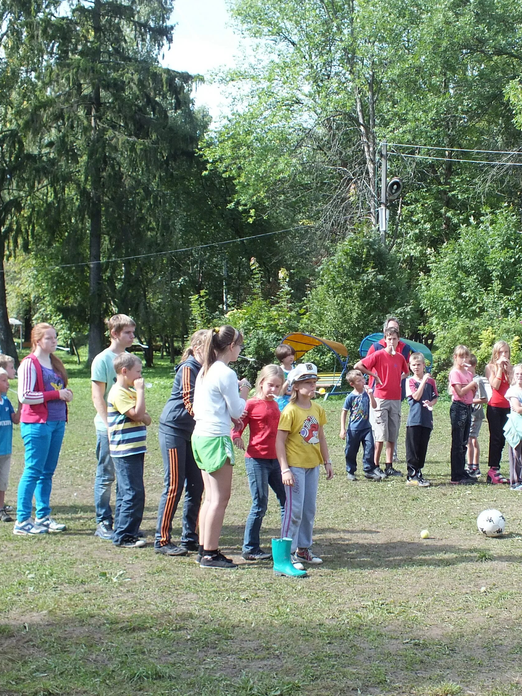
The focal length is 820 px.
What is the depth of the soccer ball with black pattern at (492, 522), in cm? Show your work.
Endpoints: (476, 523), (505, 523)
Actual size ≈ 24.4 cm
Size in the image = 505 - 476 = 29 px
Depth = focal length × actual size / size in the image = 820 × 24.4 / 29 = 689.9 cm
